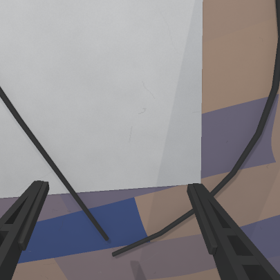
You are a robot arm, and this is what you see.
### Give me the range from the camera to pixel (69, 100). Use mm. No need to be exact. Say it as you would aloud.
One hundred sixty-seven millimetres

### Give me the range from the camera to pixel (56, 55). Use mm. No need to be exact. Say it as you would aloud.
One hundred fifty-four millimetres

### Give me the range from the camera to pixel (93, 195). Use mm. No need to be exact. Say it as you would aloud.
Two hundred four millimetres

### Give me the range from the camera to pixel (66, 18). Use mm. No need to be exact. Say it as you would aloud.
One hundred forty-six millimetres

